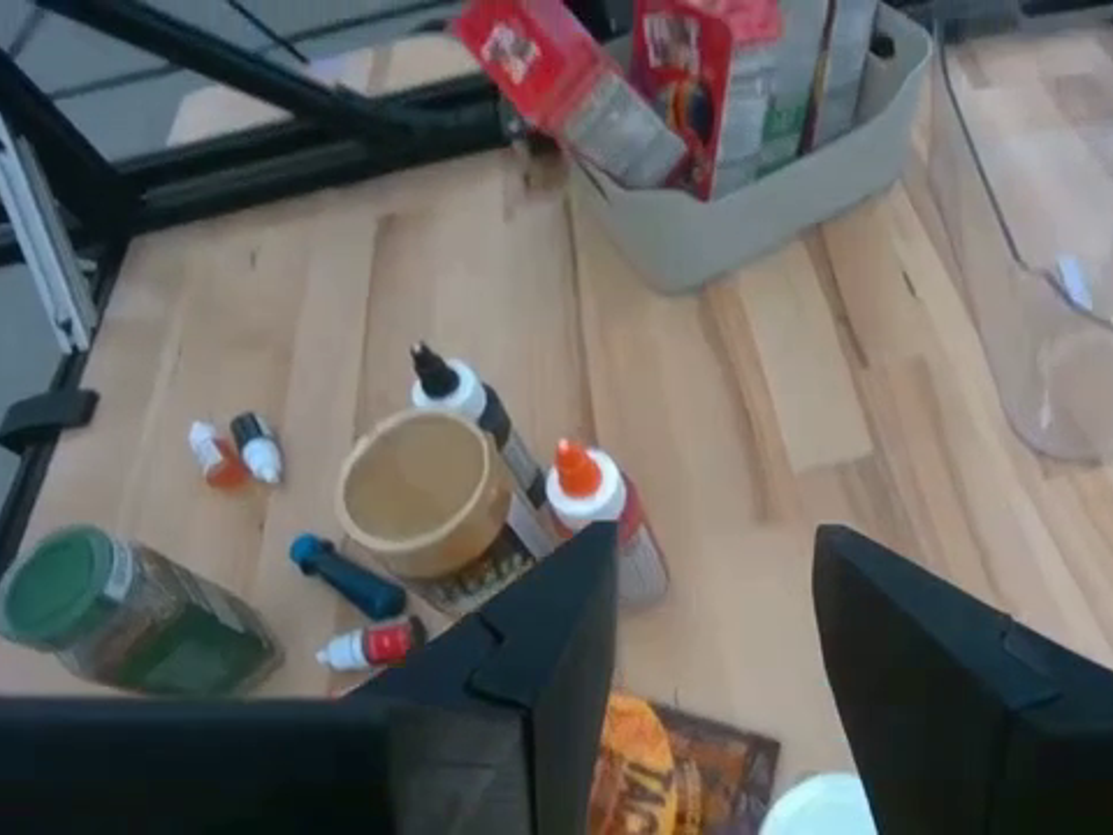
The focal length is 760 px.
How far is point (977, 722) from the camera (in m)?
0.061
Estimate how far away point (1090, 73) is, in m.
0.492
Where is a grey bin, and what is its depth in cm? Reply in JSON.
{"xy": [689, 240], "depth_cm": 42.5}
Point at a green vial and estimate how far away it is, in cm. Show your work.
Location: (142, 625)
Opposite edges: (17, 562), (252, 683)
Size in pixels = √((252 − 17)² + (683 − 562)²) = 264 px
Real size ≈ 10.6 cm
Depth = focal length × real size / size in pixels = 760 × 10.6 / 264 = 30.5 cm
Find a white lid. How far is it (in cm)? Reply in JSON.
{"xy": [821, 796], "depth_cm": 19.6}
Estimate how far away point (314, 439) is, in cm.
42.6
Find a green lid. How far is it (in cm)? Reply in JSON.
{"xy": [49, 606], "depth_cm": 26.6}
